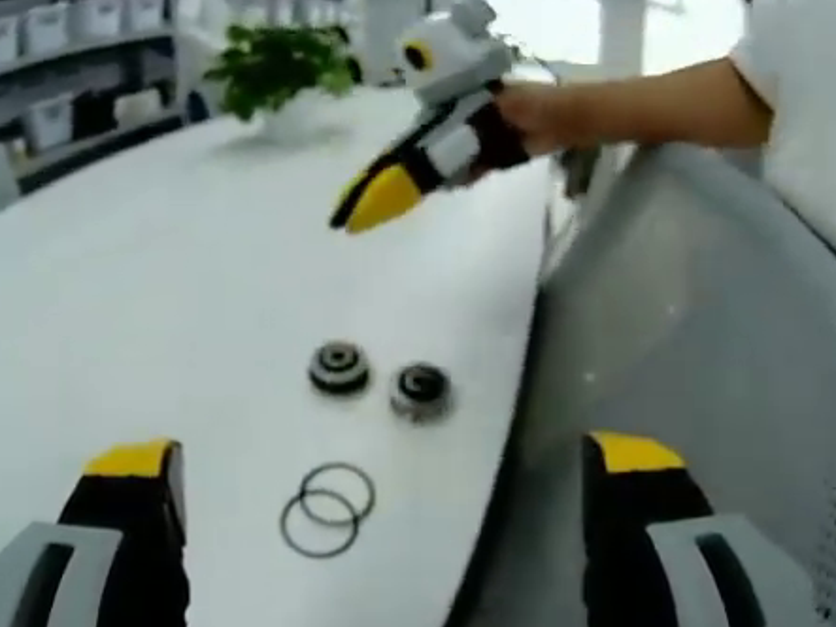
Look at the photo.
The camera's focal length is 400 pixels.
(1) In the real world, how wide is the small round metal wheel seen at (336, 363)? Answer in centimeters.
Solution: Around 4.1 cm
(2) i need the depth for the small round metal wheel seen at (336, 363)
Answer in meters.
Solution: Around 0.273 m
